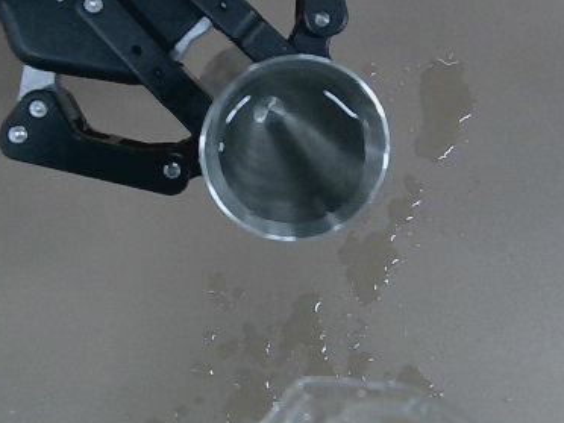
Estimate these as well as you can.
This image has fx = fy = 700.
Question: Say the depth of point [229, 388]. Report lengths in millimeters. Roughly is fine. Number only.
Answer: 406

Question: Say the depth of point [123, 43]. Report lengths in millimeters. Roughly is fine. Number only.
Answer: 218

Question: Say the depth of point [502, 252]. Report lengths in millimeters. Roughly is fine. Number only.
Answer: 412

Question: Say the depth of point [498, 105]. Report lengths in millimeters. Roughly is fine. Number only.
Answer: 415

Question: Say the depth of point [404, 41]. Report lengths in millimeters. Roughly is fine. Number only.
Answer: 415

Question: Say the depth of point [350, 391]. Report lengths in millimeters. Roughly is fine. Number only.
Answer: 405

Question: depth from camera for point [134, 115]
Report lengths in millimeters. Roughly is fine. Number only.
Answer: 410

